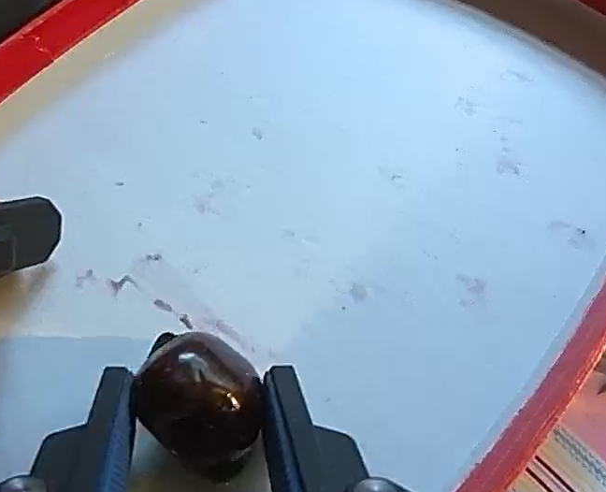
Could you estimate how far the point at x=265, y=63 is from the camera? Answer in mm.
195 millimetres

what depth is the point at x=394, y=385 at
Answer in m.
0.131 metres

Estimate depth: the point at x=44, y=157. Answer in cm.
17.8 centimetres

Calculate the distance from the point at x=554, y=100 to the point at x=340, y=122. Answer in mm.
74 millimetres

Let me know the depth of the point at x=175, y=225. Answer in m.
0.159 metres

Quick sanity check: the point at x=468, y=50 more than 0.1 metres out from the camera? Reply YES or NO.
YES

